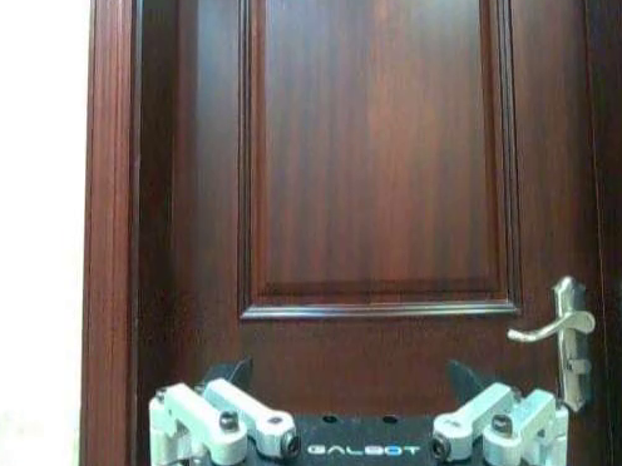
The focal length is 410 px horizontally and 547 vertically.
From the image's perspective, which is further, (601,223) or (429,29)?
(429,29)

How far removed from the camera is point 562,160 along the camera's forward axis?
0.587 meters

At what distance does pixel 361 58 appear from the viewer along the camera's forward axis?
65.2 cm

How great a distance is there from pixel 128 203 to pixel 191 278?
136 millimetres

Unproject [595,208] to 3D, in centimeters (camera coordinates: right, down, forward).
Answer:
(41.5, -2.7, 57.1)

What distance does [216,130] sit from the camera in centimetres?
67.8

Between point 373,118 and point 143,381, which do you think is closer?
point 143,381

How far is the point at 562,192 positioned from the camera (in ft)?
1.913

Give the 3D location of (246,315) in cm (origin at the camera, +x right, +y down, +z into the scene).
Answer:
(-10.1, 9.7, 64.6)

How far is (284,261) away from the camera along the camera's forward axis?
0.643m

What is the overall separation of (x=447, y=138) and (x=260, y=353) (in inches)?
15.07

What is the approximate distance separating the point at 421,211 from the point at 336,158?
0.146m

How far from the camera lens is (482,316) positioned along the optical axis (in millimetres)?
588

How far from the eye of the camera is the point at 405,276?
0.609 meters

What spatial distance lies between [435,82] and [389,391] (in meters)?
0.365

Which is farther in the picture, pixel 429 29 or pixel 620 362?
pixel 429 29

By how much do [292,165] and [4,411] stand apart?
49.9cm

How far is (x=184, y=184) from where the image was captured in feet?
2.223

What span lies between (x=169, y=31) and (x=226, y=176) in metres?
0.203

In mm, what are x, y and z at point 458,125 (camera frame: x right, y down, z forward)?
(228, -124, 617)

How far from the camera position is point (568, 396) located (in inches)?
21.75
